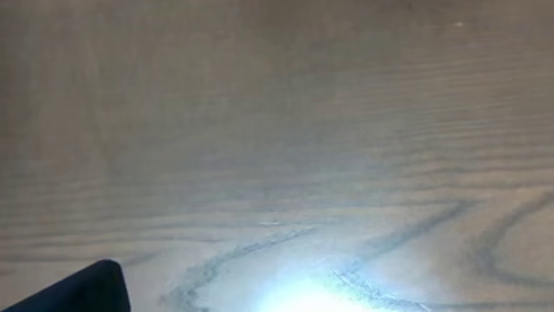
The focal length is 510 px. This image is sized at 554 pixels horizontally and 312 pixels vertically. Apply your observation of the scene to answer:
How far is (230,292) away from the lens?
35.8cm

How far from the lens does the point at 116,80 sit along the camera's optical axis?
0.36m

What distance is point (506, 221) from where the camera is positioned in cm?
34.7

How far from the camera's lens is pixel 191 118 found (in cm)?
35.4

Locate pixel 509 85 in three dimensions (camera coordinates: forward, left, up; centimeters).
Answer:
(34.3, -16.7, 5.0)

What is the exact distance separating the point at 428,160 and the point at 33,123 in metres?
0.26

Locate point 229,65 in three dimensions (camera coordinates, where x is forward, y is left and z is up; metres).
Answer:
(0.352, 0.031, 0.062)

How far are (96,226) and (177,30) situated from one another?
5.47 inches

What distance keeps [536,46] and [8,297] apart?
0.39 m

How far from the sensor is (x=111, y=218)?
1.180ft

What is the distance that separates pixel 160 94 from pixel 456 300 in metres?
0.25

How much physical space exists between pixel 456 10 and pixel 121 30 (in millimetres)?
231

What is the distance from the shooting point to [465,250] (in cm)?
34.9

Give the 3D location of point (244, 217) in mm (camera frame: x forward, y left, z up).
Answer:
(356, 20, -40)

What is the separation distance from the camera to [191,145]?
0.35 meters

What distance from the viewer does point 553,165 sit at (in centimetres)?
34.4

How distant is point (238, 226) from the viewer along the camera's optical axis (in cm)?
35.6

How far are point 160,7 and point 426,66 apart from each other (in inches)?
7.33
